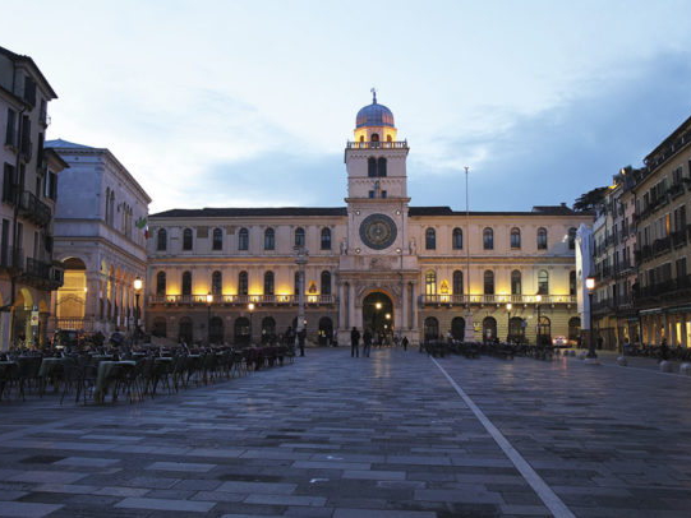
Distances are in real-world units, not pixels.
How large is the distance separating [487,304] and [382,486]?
70.3 meters

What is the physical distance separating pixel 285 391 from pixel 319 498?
37.5 ft

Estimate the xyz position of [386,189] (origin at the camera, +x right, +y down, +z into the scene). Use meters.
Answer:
(4.66, -7.93, 75.62)

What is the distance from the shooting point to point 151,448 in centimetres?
884

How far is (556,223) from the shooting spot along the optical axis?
77.2m

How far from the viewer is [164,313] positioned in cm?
7666

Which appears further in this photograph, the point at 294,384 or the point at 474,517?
the point at 294,384

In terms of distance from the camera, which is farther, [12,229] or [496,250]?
[496,250]

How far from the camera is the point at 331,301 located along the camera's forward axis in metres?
75.7

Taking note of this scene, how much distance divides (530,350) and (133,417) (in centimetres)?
3590

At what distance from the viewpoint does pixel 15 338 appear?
3397cm

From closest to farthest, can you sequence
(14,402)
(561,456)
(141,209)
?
(561,456), (14,402), (141,209)

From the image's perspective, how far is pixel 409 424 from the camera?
11.2m

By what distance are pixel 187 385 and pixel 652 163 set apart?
133 ft

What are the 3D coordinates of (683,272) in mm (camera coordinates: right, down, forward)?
(21188, 839, 41251)

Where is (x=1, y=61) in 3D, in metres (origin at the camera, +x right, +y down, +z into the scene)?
(-16.65, -9.57, 32.50)

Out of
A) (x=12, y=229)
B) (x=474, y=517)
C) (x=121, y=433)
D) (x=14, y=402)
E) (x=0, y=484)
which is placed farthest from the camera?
(x=12, y=229)

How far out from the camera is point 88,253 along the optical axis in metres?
49.7

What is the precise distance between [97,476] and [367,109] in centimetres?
7459

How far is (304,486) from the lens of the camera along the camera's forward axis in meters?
6.73

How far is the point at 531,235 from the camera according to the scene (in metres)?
77.4

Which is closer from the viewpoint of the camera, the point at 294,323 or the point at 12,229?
the point at 12,229

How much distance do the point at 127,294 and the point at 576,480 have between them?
5769 centimetres
